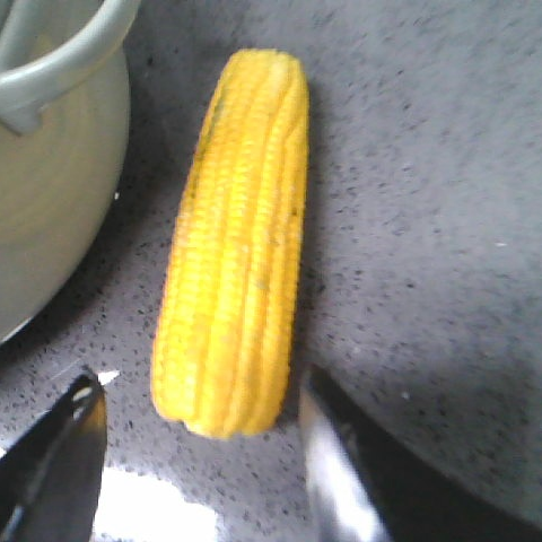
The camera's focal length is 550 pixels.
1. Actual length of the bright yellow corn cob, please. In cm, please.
I'd guess 15.2 cm.
